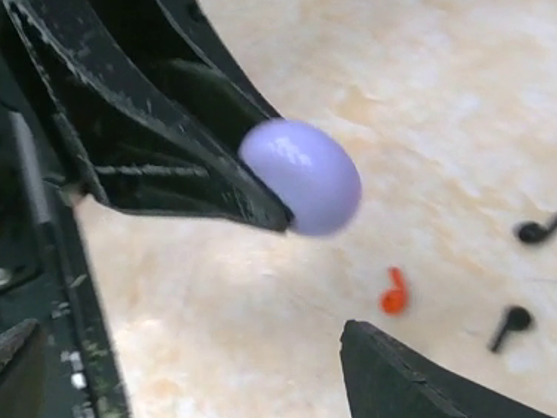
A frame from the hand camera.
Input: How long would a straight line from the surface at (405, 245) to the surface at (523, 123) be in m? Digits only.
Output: 0.119
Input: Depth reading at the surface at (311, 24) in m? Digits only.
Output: 0.509
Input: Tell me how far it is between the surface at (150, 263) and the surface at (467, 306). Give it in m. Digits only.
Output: 0.229
